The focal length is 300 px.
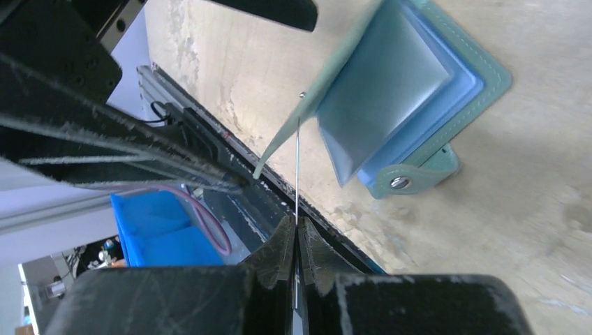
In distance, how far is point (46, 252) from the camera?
85.0 cm

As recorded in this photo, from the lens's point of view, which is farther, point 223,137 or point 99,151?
point 223,137

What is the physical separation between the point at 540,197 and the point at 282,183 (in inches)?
8.24

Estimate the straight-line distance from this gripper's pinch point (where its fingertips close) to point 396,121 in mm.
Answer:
74

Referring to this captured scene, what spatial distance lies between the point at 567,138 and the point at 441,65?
0.06 metres

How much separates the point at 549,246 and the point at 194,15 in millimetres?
411

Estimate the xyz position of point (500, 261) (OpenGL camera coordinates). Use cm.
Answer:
(10.0, -4.5, -15.1)

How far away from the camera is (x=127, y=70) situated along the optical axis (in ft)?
2.09

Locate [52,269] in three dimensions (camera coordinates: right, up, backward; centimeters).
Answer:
(-83.8, -32.9, -100.5)

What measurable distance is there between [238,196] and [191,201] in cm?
18.0

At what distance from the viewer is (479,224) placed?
0.15 meters

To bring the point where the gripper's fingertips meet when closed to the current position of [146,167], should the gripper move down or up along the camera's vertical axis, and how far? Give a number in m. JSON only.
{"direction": "up", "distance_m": 0.028}

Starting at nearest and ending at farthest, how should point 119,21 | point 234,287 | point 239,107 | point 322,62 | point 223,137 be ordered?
point 234,287 < point 119,21 < point 322,62 < point 239,107 < point 223,137

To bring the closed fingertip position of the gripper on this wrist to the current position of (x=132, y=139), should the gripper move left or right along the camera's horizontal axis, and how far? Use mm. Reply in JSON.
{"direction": "left", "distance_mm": 52}

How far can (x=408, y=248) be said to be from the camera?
195 millimetres

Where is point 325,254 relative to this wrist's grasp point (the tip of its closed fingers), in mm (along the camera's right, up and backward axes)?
(9, 1, 56)

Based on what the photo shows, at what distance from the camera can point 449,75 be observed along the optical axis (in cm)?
13.8

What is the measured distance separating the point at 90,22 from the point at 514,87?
19.1 cm

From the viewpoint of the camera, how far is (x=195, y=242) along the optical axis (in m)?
0.52

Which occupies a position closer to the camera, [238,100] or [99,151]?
[99,151]

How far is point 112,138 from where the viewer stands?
91 millimetres

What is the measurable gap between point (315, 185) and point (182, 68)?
1.049ft

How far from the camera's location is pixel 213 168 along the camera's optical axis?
11.3 cm

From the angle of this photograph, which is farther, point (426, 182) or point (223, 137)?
point (223, 137)

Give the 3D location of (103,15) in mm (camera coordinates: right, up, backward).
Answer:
(-92, 73, -139)

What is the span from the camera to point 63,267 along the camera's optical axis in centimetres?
98.9

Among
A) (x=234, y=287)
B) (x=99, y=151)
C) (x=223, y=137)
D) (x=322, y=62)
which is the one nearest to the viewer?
(x=234, y=287)
